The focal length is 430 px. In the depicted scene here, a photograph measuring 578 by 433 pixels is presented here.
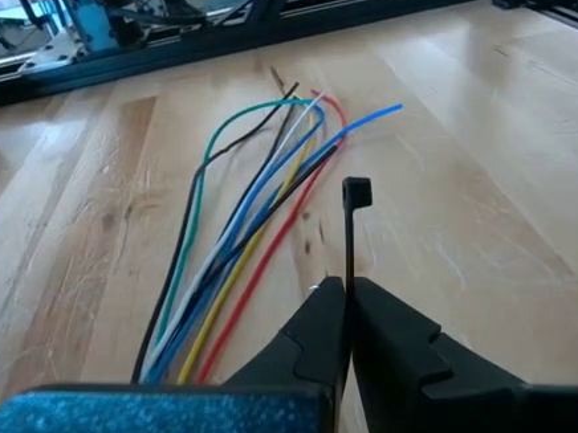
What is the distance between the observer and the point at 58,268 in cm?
20.2

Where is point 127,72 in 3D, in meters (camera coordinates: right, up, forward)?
(-0.148, 0.133, 0.400)

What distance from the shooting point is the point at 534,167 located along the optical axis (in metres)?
0.195

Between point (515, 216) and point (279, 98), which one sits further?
point (279, 98)

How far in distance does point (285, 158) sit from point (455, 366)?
0.191 meters

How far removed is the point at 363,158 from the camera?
8.96 inches

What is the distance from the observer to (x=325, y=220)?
19.3 cm

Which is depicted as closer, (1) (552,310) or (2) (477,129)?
(1) (552,310)

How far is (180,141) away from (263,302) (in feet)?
0.513

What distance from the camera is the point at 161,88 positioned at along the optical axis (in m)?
0.368

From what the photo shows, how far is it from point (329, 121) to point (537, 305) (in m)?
0.165

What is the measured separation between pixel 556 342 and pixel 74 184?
0.844 feet

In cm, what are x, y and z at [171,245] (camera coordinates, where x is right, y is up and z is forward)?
(-5.4, -1.3, 20.0)

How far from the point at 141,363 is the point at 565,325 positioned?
14.2 centimetres

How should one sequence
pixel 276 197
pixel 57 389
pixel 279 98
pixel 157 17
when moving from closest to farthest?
pixel 57 389
pixel 276 197
pixel 279 98
pixel 157 17

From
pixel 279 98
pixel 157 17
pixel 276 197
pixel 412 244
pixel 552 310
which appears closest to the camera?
pixel 552 310

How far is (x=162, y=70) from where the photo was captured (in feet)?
1.319

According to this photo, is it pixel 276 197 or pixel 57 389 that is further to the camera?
pixel 276 197

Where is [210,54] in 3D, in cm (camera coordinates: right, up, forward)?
(-7.3, 15.0, 40.1)

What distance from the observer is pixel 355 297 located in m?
0.091

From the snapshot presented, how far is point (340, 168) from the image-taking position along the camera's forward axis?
0.224 m

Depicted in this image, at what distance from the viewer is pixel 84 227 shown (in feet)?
0.738

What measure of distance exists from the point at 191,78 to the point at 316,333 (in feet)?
1.122
